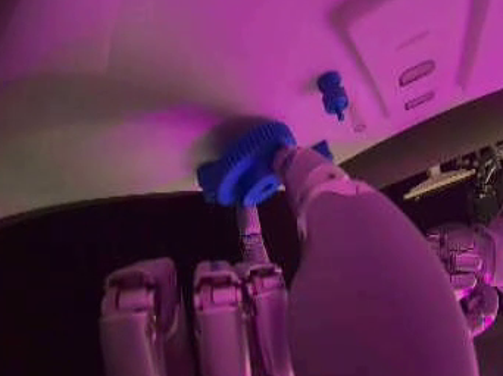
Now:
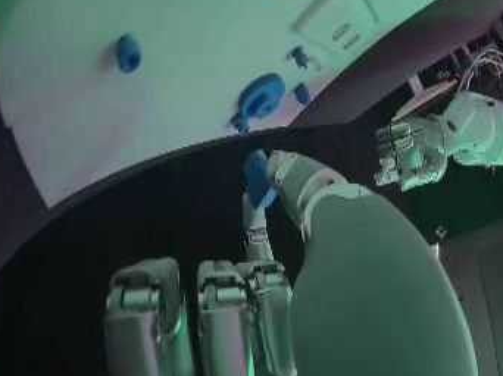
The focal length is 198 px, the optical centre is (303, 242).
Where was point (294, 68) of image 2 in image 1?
[319, 113]
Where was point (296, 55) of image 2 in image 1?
[328, 86]
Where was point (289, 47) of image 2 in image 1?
[318, 65]
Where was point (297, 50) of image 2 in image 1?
[332, 78]
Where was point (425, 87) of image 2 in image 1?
[443, 171]
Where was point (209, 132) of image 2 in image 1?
[161, 182]
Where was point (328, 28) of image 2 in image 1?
[398, 56]
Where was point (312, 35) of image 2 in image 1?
[365, 56]
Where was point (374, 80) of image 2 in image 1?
[409, 159]
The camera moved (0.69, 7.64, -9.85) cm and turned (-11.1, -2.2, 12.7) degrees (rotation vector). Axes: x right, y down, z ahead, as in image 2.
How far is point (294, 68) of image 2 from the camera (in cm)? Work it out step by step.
Match in image 1: (319, 113)
Lens distortion: too large to triangulate
Estimated depth ≈ 20.7 cm
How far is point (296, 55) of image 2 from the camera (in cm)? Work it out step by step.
Match in image 1: (328, 86)
Lens distortion: too large to triangulate
Estimated depth ≈ 17.6 cm
